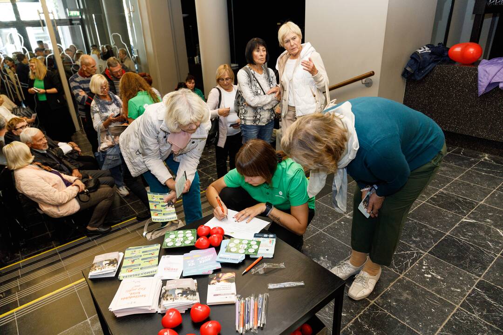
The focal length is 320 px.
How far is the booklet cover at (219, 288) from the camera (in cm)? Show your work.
Edges: (221, 272), (221, 304)
Real span: about 13.2 cm
Span in the image = 304 - 272 = 32 px
Distance from the camera = focal length * real span / span in the image = 320 * 13.2 / 32 = 132.0 cm
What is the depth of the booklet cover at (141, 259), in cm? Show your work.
Edges: (122, 262), (158, 262)
Real span: about 17.3 cm
Span in the image = 158 - 122 = 36 px
Distance from the camera = focal length * real span / span in the image = 320 * 17.3 / 36 = 153.8 cm
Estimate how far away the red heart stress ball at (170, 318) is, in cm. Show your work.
Edges: (161, 318), (182, 318)
Real span: about 7.5 cm
Span in the image = 182 - 161 = 21 px
Distance from the camera = focal length * real span / span in the image = 320 * 7.5 / 21 = 114.3 cm
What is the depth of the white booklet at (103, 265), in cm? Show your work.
Edges: (88, 278), (123, 253)
Real span: about 20.0 cm
Span in the image = sqrt((123 - 88)^2 + (278 - 253)^2) = 43 px
Distance from the camera = focal length * real span / span in the image = 320 * 20.0 / 43 = 148.8 cm
